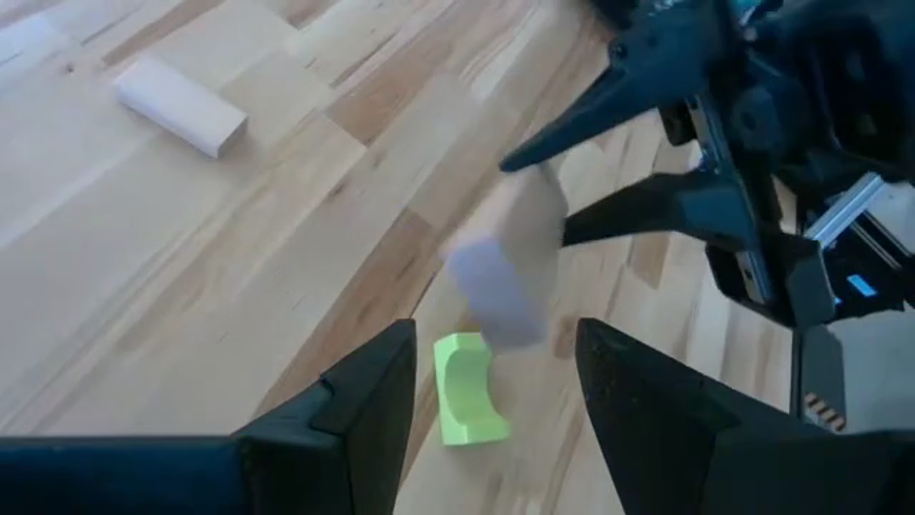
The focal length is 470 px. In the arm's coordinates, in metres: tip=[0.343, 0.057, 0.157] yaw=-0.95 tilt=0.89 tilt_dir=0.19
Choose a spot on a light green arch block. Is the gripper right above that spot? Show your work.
Light green arch block: pixel (468, 389)
Going straight down, the gripper lands at: (335, 417)
Error right in the image ~ 0.075 m
Error up in the image ~ 0.019 m
Image right, in the arm's axes = (cos(yaw), sin(yaw)) = (cos(-0.95), sin(-0.95)) = (0.582, -0.813)
Image up, in the arm's axes = (-sin(yaw), cos(yaw)) = (0.813, 0.582)
Move = error right * image right + error up * image up = 0.075 * (0.582, -0.813) + 0.019 * (0.813, 0.582) = (0.059, -0.050) m
Goal = tip + move = (0.343, 0.057) + (0.059, -0.050) = (0.402, 0.007) m
Length of the move = sqrt(0.059**2 + (-0.050)**2) = 0.077 m
Lined up (within 0.02 m)? 0.077 >= 0.02, so no
